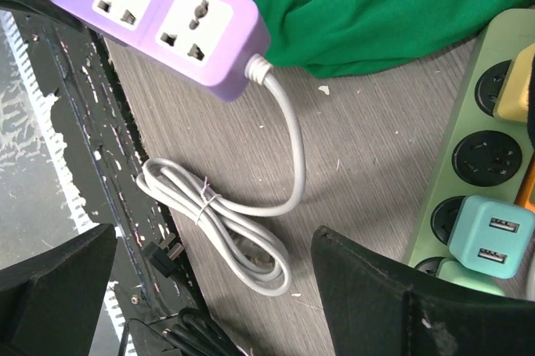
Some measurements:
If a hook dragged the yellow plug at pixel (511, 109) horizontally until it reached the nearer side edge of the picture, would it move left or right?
right
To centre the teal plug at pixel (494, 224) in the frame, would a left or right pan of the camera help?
right
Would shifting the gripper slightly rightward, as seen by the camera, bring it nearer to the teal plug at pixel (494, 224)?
yes
